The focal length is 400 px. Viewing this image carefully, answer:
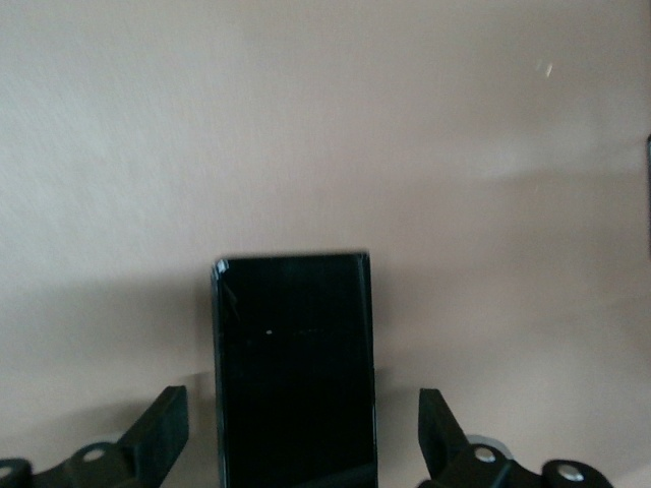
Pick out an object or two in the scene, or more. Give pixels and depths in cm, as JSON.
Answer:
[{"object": "black phone", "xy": [296, 367], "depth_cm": 15.8}]

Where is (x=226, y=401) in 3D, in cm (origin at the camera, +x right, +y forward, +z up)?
(-3.9, 14.8, -5.8)

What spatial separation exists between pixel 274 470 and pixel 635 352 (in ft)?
0.872

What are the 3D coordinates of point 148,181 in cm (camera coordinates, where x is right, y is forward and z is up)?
(-7.2, 15.7, 2.7)

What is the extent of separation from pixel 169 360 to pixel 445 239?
0.146 m

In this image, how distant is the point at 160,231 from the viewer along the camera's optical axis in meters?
0.159

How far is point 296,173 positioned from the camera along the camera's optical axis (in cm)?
18.0

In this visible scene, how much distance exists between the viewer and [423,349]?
0.207 metres

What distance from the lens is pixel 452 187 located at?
8.38 inches

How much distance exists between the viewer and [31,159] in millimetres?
142

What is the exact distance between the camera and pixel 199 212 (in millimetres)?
164

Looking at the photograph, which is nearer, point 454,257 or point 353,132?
point 353,132

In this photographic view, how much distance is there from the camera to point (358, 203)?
0.630 feet

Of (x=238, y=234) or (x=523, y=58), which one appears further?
(x=523, y=58)

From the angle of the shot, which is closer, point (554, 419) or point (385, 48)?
point (385, 48)

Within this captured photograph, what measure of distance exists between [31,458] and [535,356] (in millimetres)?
253

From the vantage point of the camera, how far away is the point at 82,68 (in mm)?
148

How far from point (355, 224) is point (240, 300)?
70 millimetres
